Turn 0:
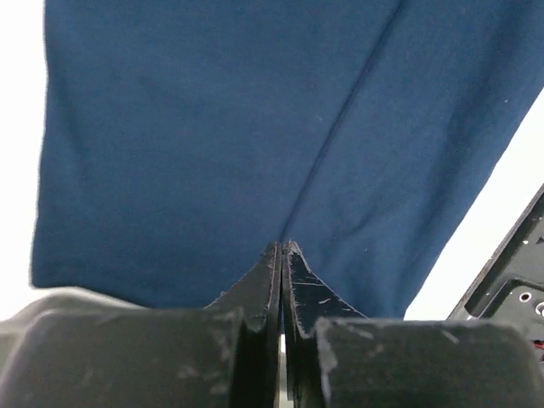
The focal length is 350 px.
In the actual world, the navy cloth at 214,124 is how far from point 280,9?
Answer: 88 mm
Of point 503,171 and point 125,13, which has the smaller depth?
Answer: point 125,13
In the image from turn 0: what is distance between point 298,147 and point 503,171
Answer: 160 mm
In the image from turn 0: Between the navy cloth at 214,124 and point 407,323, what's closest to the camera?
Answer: point 407,323
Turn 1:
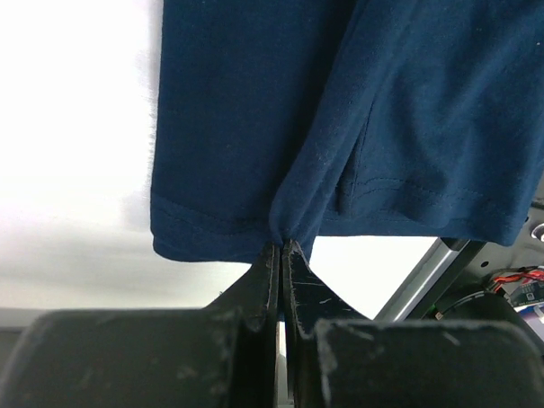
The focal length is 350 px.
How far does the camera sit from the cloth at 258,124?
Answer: 151 mm
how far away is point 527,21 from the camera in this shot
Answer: 139 mm
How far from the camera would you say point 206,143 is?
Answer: 151 mm
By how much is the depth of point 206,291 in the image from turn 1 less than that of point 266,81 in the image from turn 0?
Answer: 33 mm
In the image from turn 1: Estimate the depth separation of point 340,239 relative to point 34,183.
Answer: 60 mm
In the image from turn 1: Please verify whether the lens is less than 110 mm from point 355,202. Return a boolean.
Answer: false
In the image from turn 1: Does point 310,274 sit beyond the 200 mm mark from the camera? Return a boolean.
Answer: false
